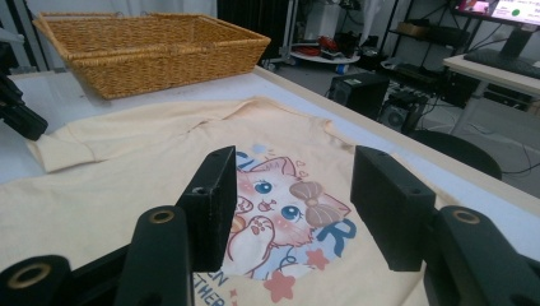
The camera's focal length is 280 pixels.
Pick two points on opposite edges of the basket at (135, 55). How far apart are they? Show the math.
Physical span ≈ 37.7 cm
Edge pixels: (61, 56), (259, 56)
Apparent span = 259 - 61 = 198 px
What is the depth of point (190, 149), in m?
0.388
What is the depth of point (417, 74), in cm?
272.3
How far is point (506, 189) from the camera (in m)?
0.414
